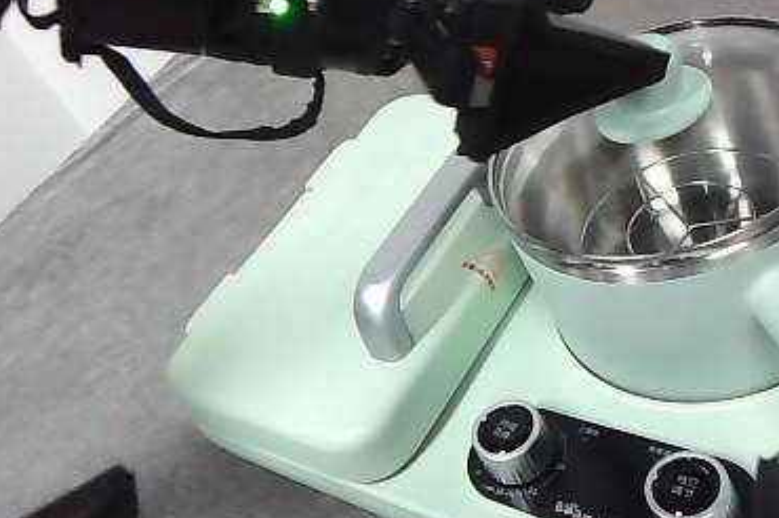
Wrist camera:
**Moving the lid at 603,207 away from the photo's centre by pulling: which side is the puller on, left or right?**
Right.

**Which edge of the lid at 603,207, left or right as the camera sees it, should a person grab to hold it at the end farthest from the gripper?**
Right.

